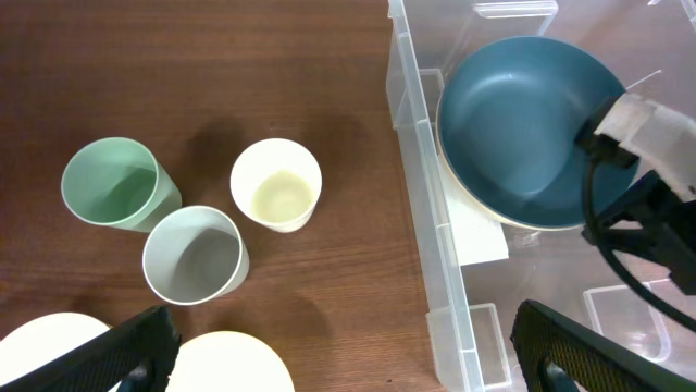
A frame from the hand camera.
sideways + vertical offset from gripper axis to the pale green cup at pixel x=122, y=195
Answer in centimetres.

Left by 22.8 centimetres, down by 8.1 centimetres

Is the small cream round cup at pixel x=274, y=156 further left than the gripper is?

Yes

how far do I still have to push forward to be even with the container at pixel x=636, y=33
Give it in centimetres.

32.9 centimetres

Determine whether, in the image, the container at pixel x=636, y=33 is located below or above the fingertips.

Above

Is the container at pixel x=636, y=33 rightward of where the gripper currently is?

Yes

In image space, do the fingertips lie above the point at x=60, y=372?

Yes

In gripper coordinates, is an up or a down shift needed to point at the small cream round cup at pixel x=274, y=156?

Down

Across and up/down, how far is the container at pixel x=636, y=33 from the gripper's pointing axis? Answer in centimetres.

Right by 29.7 centimetres, up by 6.5 centimetres

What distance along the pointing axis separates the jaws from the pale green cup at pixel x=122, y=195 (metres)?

0.245 metres

